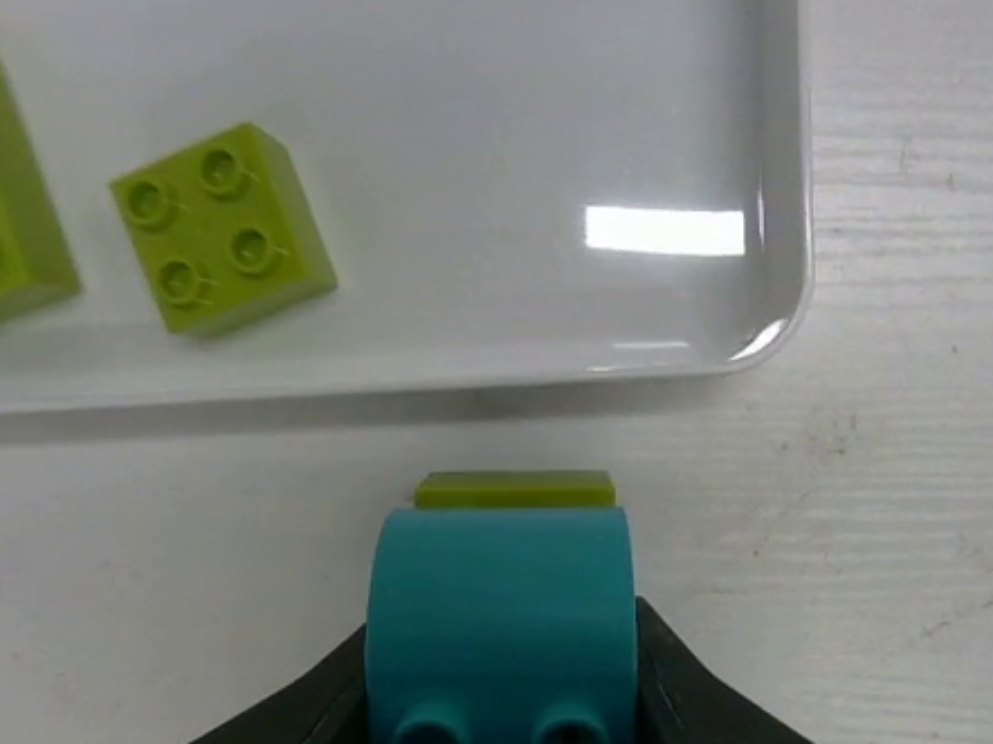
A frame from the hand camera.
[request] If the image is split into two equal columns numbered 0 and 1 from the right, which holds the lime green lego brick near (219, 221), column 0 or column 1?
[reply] column 1
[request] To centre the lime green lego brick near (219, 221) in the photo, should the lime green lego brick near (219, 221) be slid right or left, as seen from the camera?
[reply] right
